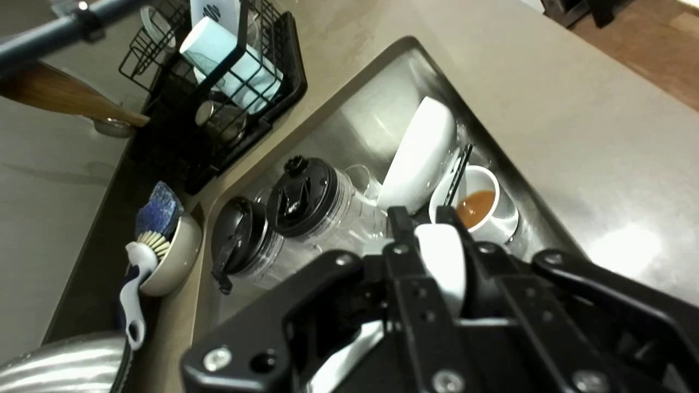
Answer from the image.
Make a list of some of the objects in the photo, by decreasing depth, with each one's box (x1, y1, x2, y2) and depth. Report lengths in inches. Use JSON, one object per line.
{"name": "black dish rack", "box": [119, 0, 307, 194], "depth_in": 23.7}
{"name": "stainless steel sink", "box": [218, 40, 582, 321], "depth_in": 22.5}
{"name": "blue sponge", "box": [135, 181, 183, 240], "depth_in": 22.1}
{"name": "beige bowl", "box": [140, 213, 202, 296], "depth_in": 21.5}
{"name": "wooden spoon", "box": [0, 62, 150, 127], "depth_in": 19.8}
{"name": "clear plastic bottle", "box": [211, 196, 319, 294], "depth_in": 18.1}
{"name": "clear plastic bottle", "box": [268, 156, 387, 254], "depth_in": 16.2}

